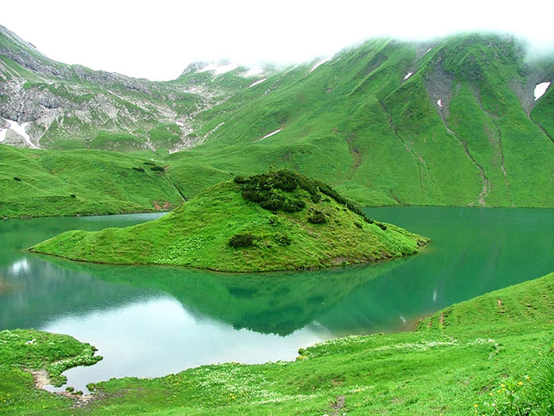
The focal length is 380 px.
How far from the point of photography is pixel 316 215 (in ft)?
247

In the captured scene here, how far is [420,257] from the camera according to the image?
77.0 meters

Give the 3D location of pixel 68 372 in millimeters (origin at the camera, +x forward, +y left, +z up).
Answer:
(29438, 15988, -12559)

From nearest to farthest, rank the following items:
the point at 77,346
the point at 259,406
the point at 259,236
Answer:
the point at 259,406 → the point at 77,346 → the point at 259,236

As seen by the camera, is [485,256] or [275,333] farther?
[485,256]

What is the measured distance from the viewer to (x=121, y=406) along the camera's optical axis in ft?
75.3

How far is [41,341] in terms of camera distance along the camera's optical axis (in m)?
33.6

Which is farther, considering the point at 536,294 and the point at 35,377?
the point at 536,294

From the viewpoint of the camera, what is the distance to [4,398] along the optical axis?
22797 mm

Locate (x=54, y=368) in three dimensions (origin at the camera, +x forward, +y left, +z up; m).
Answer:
(29.19, 16.93, -12.15)

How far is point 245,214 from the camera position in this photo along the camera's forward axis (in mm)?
74562

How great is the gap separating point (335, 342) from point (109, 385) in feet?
60.9

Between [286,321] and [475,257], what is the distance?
52.4m

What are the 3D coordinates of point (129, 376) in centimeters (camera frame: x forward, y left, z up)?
(2859, 1099, -1255)

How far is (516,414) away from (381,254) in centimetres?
6983

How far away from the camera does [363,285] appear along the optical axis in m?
58.0

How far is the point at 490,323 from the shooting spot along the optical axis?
3472 cm

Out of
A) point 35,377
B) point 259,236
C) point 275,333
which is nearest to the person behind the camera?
point 35,377

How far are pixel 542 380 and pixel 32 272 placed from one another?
70.7m

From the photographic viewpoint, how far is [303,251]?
6819 cm

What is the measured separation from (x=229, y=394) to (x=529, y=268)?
63.4 m

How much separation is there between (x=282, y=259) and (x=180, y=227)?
2250 centimetres
